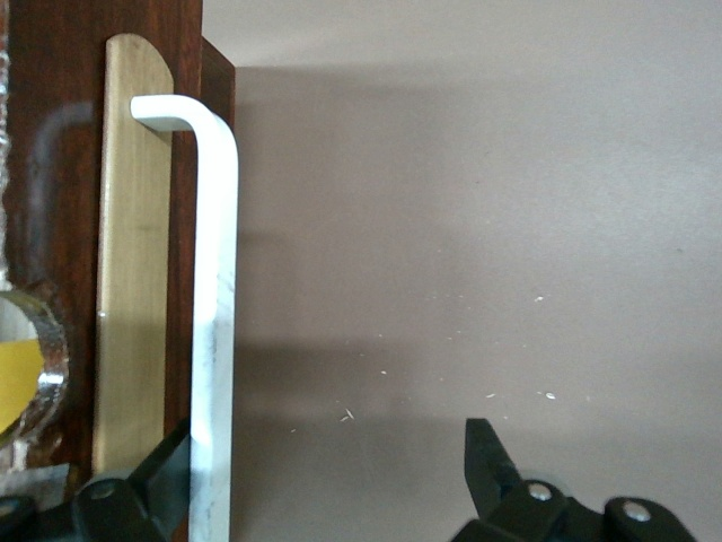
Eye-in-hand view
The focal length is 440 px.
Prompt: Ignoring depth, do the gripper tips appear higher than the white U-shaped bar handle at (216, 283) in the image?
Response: No.

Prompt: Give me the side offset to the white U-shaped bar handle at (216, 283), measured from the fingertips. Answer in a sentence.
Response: Lining my fingers up with the white U-shaped bar handle at (216, 283) takes a sideways move of 3.4 centimeters left.

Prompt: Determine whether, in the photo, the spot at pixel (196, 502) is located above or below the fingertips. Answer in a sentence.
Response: In the photo, the spot at pixel (196, 502) is below the fingertips.

